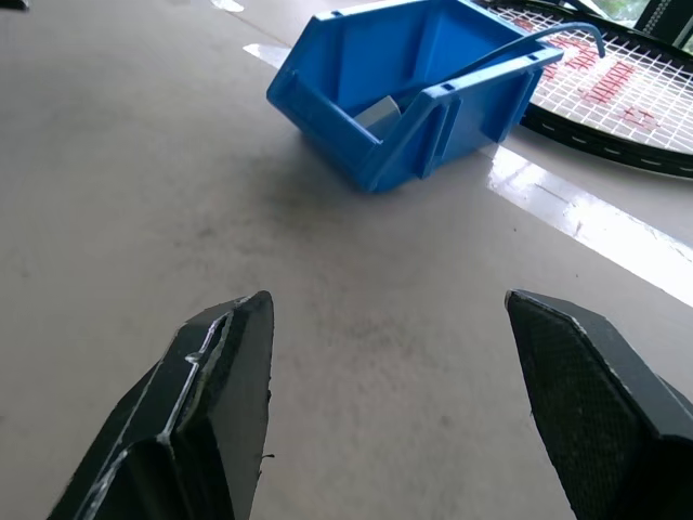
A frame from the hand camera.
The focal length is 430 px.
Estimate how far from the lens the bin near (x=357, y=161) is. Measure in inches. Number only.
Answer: 10.7
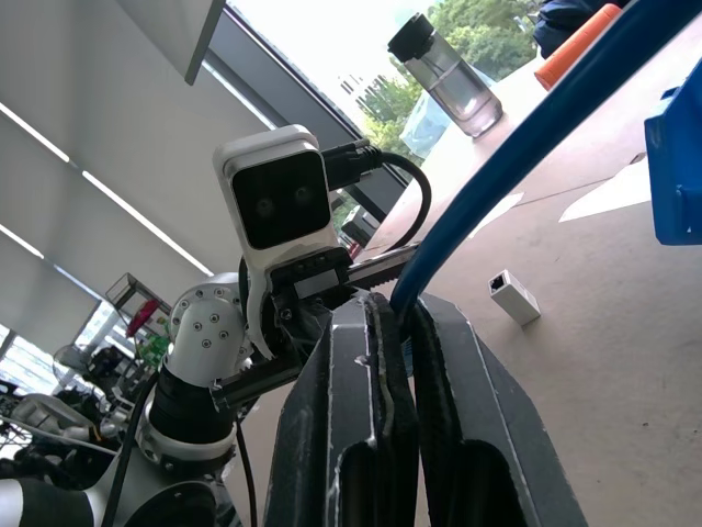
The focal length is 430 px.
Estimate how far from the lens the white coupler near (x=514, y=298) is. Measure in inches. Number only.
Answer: 11.6
